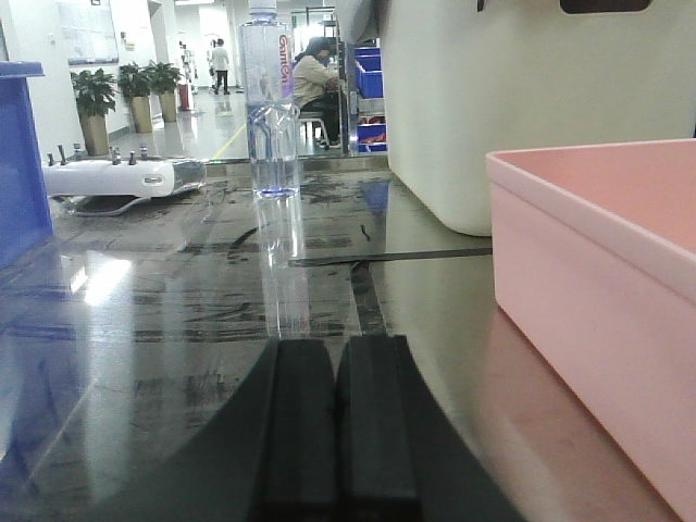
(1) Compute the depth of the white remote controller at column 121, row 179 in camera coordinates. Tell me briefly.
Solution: I'd estimate 0.593 m.
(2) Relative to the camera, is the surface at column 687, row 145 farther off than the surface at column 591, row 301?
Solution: yes
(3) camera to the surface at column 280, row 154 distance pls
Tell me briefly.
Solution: About 0.649 m.
